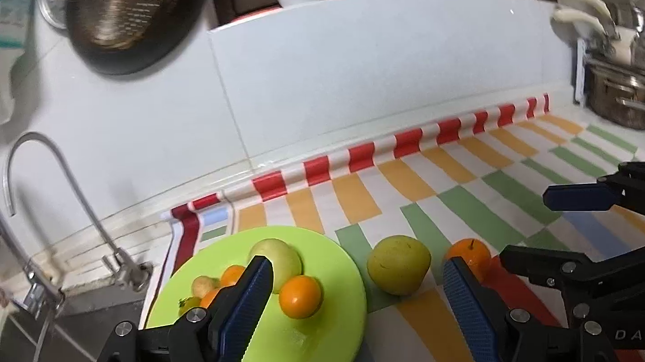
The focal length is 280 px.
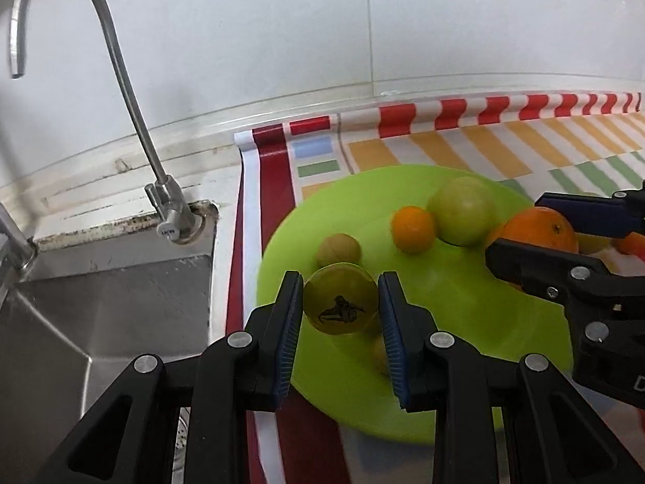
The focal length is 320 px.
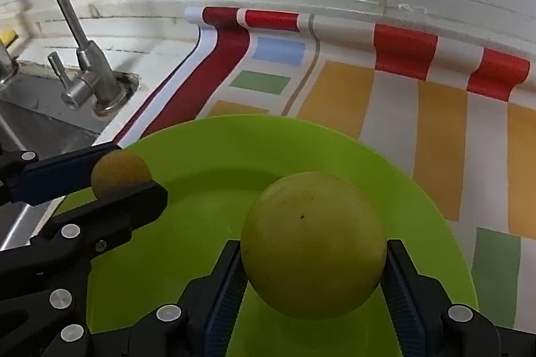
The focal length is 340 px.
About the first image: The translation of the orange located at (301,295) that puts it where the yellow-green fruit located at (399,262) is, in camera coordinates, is 3 in right, 1 in up and 0 in back.
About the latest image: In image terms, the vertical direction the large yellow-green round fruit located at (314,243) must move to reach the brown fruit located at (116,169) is up.
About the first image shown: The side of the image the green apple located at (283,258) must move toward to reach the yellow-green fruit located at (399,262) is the right.
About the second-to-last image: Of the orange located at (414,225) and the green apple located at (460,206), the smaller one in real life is the orange.
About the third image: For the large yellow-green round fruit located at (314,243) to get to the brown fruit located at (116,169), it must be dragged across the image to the left.
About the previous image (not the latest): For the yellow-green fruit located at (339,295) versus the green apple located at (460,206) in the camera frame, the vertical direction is down.
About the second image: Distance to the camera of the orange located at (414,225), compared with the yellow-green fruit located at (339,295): farther.
